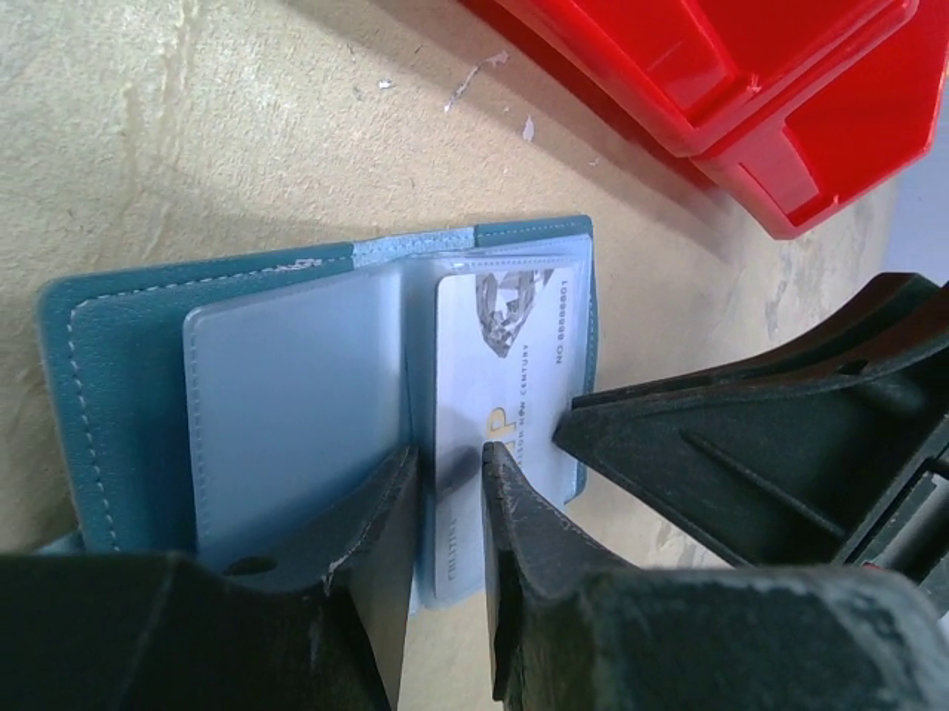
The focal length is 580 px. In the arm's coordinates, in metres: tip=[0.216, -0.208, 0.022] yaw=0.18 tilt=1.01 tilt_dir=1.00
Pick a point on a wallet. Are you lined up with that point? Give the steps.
Wallet: at (129, 339)
Spot straight below the gripper: (450, 457)
Offset right in the picture ≈ -0.069 m
Offset up in the picture ≈ 0.036 m
Picture right, in the arm's axes = (cos(yaw), sin(yaw)) = (cos(0.18), sin(0.18)) = (0.984, 0.179)
Picture up, in the arm's axes = (-sin(yaw), cos(yaw)) = (-0.179, 0.984)
Move = offset right * picture right + offset up * picture up = -0.069 * (0.984, 0.179) + 0.036 * (-0.179, 0.984) = (-0.074, 0.023) m
Target = tip + move = (0.216, -0.208) + (-0.074, 0.023) = (0.142, -0.185) m
Distance to move = sqrt((-0.074)^2 + 0.023^2) = 0.077 m
Lined up (within 0.02 m)? 0.077 >= 0.02, so no
